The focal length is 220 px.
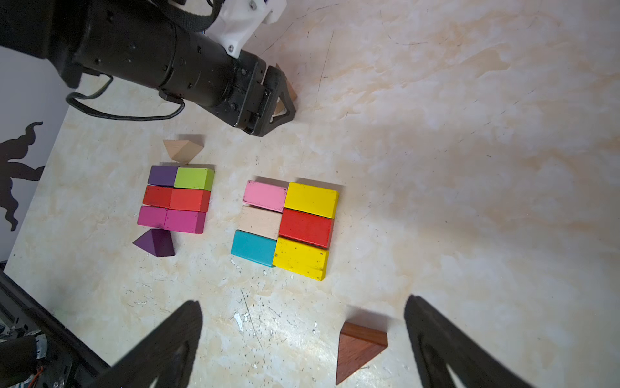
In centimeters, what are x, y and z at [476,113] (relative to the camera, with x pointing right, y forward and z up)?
(18.7, 23.2, 7.3)

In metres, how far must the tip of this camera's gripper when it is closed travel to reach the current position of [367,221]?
0.169

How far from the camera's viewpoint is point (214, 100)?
21.8 cm

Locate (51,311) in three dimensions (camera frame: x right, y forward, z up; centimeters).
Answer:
(-45.9, 39.7, -21.3)

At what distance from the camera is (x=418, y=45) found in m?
0.268

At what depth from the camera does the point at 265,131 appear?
247 mm

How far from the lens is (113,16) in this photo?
0.434 feet

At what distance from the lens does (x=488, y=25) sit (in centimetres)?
24.6

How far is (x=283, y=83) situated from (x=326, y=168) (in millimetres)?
105

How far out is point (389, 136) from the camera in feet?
0.845

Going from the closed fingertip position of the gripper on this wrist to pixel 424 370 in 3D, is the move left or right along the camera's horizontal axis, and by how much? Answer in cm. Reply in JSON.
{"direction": "right", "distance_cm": 4.7}

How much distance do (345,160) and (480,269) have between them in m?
0.167

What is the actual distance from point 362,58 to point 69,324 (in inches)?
24.35

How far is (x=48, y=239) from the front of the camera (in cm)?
44.7

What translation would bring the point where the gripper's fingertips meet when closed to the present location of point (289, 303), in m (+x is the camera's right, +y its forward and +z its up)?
(-0.015, 0.160, -0.077)

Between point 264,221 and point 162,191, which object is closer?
point 264,221

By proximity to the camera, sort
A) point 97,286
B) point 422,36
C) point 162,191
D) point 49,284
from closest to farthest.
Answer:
1. point 422,36
2. point 162,191
3. point 97,286
4. point 49,284

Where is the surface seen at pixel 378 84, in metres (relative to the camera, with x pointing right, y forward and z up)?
(0.096, 0.275, 0.120)

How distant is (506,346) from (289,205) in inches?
9.23

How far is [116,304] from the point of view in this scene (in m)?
0.346

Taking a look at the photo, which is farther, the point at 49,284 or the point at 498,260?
the point at 49,284

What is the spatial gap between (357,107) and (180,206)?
0.282 meters

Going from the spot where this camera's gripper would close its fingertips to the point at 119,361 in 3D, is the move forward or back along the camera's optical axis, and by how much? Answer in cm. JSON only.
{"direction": "back", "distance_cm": 3.2}

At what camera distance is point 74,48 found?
129 mm

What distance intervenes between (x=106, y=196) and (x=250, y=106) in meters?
0.379

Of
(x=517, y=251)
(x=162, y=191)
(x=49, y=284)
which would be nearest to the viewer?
(x=517, y=251)
